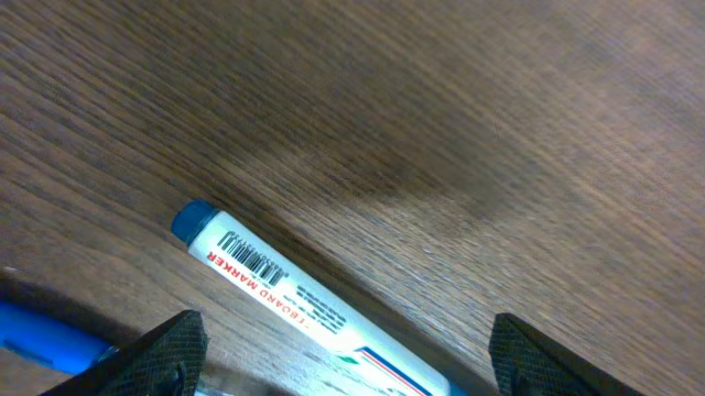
Prompt: Robot gripper question: is the blue cap at [196, 213] within 2.4 centimetres of the fingertips in a straight line?
Response: nope

Prompt: Name the horizontal side of the gripper, as seen in the picture, where the marker at [224, 243] is.
Response: left

Prompt: Suppose the gripper extends 3 centimetres forward. Do the fingertips end up short of the point level with the marker at [224, 243]?
Response: nope

